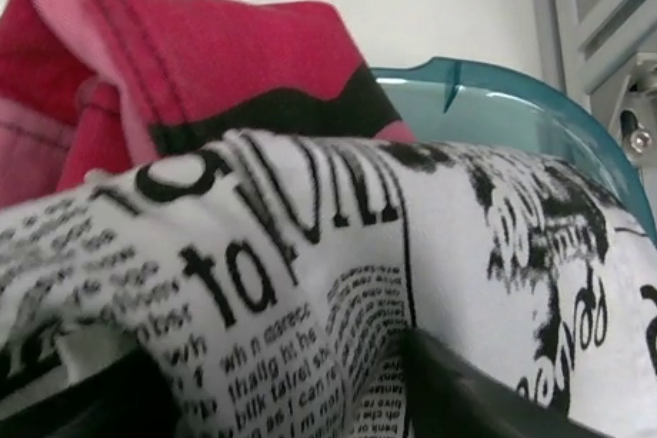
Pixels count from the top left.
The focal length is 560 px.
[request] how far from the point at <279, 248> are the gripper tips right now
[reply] 50 millimeters
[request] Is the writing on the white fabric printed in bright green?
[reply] No, the writing on the white fabric is black.
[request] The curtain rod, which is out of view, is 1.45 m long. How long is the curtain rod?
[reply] The curtain rod is 1.45 m long.
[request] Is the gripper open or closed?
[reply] It looks open, around the fabric.
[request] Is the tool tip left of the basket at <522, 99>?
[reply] yes
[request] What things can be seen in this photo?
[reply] There is a white cloth with black newspaper-style print, a red, pink and black cloth, a translucent teal plastic container, dark blurry shapes at the bottom edge, and some metal parts at the right.
